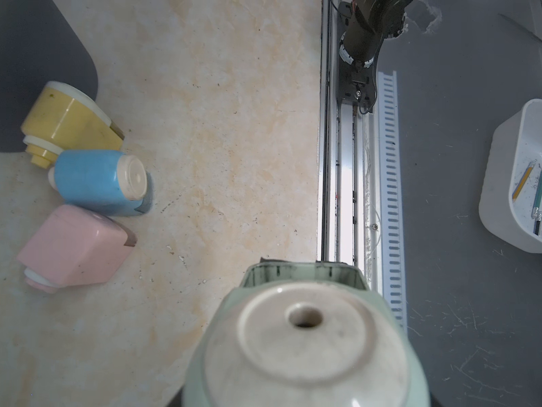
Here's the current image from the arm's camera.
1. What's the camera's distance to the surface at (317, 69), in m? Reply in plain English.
The surface at (317, 69) appears at a camera distance of 0.406 m.
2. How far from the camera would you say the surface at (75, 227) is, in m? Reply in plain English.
The surface at (75, 227) is at a depth of 0.245 m.
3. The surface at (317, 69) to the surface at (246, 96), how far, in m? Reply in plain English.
The distance from the surface at (317, 69) to the surface at (246, 96) is 0.139 m.
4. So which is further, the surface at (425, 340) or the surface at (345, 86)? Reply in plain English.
Comparing the surface at (345, 86) and the surface at (425, 340), the more distant object is the surface at (345, 86).
